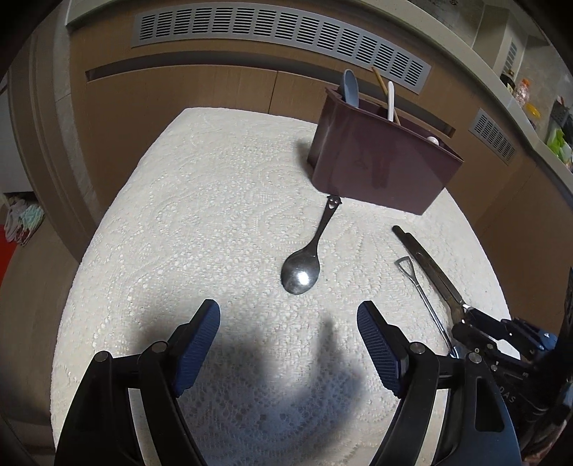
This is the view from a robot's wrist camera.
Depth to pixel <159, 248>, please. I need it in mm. About 154mm
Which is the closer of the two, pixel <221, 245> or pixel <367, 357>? Pixel <367, 357>
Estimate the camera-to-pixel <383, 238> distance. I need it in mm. About 222mm
